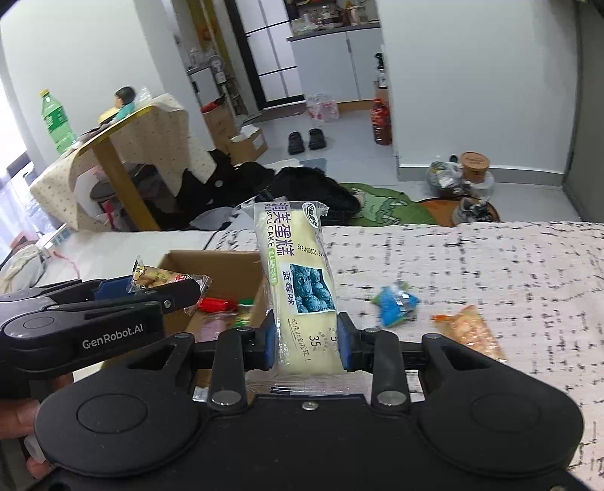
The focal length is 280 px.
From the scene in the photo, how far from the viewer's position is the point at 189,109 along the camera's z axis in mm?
1437

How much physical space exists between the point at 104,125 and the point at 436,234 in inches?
32.47

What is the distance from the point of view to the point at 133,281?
7.43 inches

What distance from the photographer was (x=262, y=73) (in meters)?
2.631

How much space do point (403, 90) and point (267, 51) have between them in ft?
6.957

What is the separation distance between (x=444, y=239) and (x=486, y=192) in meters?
0.932

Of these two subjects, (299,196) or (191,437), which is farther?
(299,196)

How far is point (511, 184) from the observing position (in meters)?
1.105

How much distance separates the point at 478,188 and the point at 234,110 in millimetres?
2684

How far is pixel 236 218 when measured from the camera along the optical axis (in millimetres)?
1157

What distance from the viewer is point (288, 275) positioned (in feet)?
0.454

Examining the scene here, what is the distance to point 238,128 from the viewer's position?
1914mm

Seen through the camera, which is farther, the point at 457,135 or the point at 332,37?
the point at 332,37

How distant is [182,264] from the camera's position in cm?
32.9

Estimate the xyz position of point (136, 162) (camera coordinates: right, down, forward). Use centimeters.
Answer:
(-77.6, -38.7, 105.9)

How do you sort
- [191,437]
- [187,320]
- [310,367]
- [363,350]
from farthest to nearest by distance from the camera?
[187,320] > [310,367] > [363,350] > [191,437]

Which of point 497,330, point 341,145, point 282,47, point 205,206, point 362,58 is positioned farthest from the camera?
point 282,47

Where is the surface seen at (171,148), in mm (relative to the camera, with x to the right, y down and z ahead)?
(-561, -406, 1000)

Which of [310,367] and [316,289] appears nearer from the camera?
[310,367]

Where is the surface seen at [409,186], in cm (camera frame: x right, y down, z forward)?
(47.1, -29.2, 125.6)

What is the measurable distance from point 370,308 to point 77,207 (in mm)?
758

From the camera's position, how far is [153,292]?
5.54 inches

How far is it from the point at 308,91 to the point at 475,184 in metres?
1.771
